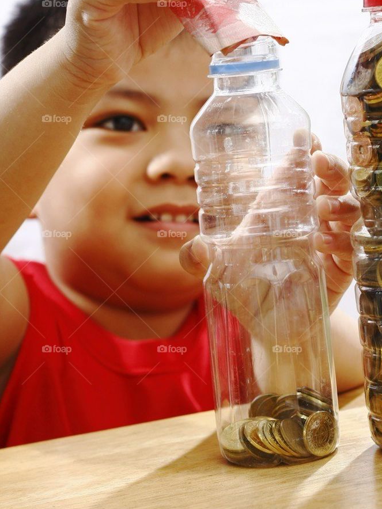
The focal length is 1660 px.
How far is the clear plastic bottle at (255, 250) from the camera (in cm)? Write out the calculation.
Opposite edges: (242, 44), (282, 463)
Physical size ≈ 18.3 cm
Size in the image = √((282 − 242)² + (463 − 44)²) = 421 px
Distance = focal length × physical size / size in the image = 1660 × 18.3 / 421 = 72.2 cm
